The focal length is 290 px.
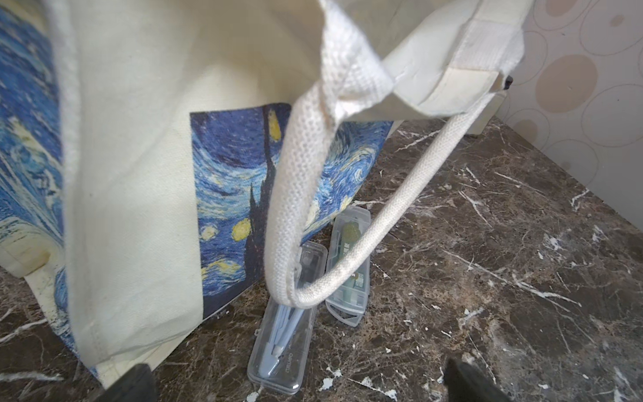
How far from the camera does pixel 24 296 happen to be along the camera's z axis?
0.223 metres

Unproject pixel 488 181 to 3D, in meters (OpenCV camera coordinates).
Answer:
(0.278, -0.030, 0.518)

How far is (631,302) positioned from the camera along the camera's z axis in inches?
15.92

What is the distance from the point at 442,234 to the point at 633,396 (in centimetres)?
22.9

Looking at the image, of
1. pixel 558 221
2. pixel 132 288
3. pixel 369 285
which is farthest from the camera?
pixel 558 221

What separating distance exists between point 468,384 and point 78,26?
13.5 cm

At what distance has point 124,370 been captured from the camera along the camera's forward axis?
0.205m

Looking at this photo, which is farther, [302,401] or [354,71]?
[302,401]

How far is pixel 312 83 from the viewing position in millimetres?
91

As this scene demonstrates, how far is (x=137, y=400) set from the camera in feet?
0.260

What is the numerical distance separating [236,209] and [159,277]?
0.051 metres

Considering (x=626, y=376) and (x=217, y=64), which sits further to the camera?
(x=626, y=376)

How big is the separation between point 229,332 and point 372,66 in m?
0.238

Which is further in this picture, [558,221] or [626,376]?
[558,221]

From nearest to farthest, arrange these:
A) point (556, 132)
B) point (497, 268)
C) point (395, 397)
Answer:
point (395, 397)
point (497, 268)
point (556, 132)

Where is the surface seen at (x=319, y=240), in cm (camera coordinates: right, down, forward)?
(-0.3, 4.5, 34.3)

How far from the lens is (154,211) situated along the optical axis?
11.9cm

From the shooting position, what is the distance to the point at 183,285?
16.1 centimetres

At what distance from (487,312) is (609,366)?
13.3 centimetres

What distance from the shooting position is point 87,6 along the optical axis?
67mm

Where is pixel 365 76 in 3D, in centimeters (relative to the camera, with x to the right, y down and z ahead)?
(1.2, -3.2, 8.4)

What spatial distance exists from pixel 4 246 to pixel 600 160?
89.5cm

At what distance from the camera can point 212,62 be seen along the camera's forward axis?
0.321 feet
